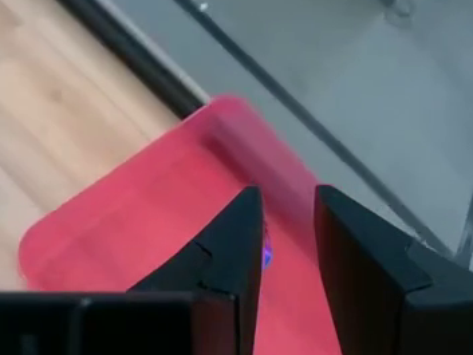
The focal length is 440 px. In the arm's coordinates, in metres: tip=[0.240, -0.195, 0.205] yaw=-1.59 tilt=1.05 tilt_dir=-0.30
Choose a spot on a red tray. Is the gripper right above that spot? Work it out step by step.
Red tray: at (98, 244)
Where the gripper would land: (113, 341)
Gap right in the picture ≈ -0.021 m
Gap up in the picture ≈ 0.058 m
Picture right, in the arm's axes = (cos(yaw), sin(yaw)) = (cos(-1.59), sin(-1.59)) = (-0.019, -1.000)
Picture up, in the arm's axes = (-sin(yaw), cos(yaw)) = (1.000, -0.019)
Move = gap right × picture right + gap up × picture up = -0.021 × (-0.019, -1.000) + 0.058 × (1.000, -0.019) = (0.058, 0.020) m
New position = tip + move = (0.240, -0.195) + (0.058, 0.020) = (0.298, -0.175) m
Length of the move = √(0.058² + 0.020²) = 0.061 m
Lined up (within 0.02 m)? 0.061 ≥ 0.02, so no
